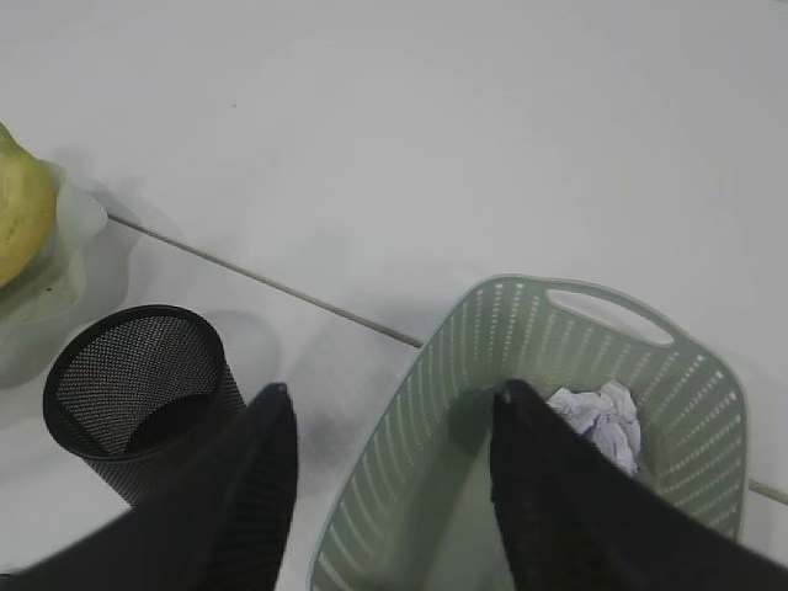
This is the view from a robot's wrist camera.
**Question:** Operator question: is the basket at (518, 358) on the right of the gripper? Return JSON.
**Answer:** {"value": true}

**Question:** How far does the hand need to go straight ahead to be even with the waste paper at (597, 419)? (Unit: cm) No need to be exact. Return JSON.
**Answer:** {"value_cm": 18}

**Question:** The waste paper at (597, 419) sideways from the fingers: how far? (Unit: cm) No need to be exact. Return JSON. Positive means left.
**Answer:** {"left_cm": -12}

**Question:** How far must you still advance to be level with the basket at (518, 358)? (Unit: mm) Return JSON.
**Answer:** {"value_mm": 225}

